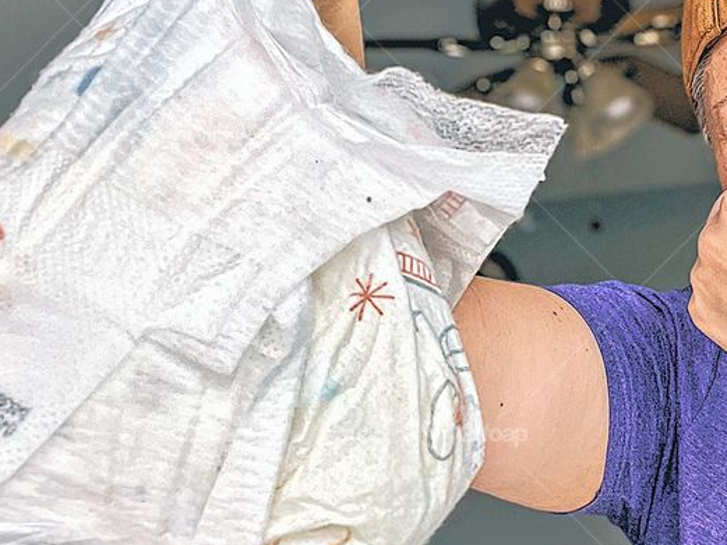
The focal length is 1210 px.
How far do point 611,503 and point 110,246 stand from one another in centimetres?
57

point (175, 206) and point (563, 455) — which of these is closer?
point (175, 206)

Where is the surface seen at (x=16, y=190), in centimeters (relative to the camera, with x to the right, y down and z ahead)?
(-17, -4, 61)

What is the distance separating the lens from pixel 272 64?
646mm

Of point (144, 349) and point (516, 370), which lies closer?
point (144, 349)

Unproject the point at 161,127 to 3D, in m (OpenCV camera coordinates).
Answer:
(-0.10, -0.07, 0.63)

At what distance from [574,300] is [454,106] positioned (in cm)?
29

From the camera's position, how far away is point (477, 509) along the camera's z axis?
4458 millimetres

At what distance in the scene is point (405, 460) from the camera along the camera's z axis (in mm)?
644

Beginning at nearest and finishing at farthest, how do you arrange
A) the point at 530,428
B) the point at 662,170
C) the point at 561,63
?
the point at 530,428 < the point at 561,63 < the point at 662,170

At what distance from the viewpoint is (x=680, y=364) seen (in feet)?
3.45

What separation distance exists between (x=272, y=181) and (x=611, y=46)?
2.77 m

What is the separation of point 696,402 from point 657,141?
3124 mm

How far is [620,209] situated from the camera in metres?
4.39

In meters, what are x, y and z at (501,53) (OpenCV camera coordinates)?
(0.40, -0.64, 3.51)

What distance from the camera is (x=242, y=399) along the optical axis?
622 mm

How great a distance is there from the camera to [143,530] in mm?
628

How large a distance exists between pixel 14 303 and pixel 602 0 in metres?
2.80

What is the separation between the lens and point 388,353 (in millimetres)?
643

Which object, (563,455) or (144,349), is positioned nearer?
(144,349)

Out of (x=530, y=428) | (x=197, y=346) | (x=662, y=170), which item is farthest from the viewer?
(x=662, y=170)

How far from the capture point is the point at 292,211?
63 centimetres

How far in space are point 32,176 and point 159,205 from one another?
0.06 metres
